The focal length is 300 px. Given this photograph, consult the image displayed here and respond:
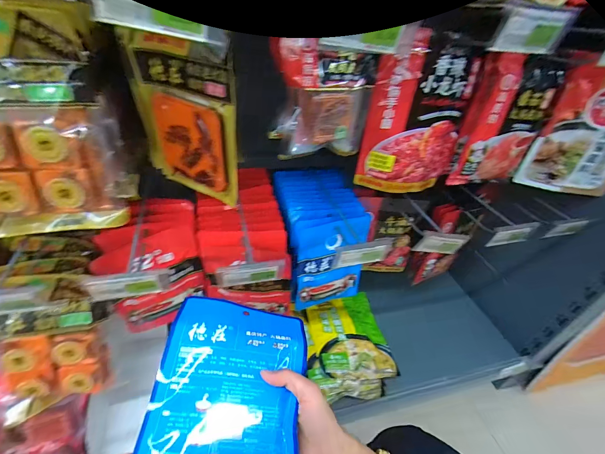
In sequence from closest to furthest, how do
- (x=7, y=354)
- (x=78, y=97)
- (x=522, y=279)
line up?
(x=78, y=97) → (x=7, y=354) → (x=522, y=279)

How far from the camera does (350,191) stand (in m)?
0.635

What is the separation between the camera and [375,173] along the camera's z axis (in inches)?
21.53

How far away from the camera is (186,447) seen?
0.276m

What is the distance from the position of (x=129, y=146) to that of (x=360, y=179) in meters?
0.416

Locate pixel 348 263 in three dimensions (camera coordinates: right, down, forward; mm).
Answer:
(76, 61, 491)

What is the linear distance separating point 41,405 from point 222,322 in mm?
375

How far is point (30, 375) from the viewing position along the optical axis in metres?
0.443

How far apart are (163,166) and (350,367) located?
561 mm

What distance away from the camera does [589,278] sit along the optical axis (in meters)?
0.630

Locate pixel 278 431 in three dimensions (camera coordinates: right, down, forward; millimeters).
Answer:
(-24, 206, 302)

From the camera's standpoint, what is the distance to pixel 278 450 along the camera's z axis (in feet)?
0.970

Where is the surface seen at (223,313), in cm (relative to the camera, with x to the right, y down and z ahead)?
(-9.8, 10.6, 36.7)

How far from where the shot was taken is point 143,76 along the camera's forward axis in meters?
0.390

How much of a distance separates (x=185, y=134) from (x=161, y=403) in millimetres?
318

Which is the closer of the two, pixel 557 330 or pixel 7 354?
pixel 7 354

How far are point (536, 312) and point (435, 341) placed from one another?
31.6 cm

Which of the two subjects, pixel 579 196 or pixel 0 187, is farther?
pixel 579 196

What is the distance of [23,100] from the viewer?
32.0cm

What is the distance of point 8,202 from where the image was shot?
357mm

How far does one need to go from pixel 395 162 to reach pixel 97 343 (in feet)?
1.860

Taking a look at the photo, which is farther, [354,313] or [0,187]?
[354,313]

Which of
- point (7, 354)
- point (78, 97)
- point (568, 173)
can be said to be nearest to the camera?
point (78, 97)
